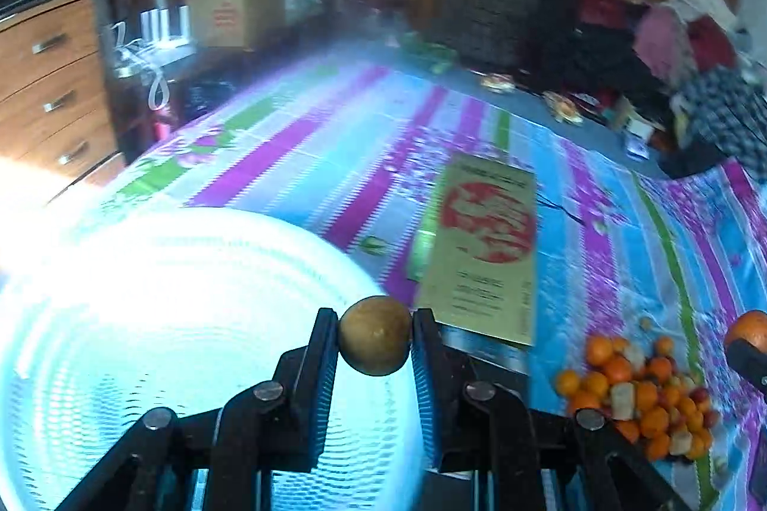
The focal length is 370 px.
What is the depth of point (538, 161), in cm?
78.2
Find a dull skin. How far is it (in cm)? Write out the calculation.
Location: (375, 335)
Edges: (375, 295), (375, 376)
Size in pixels = 376 − 295 = 81 px
Real size ≈ 2.6 cm
Depth = focal length × real size ÷ size in pixels = 370 × 2.6 ÷ 81 = 11.9 cm
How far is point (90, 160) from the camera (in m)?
0.900
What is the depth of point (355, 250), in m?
0.480
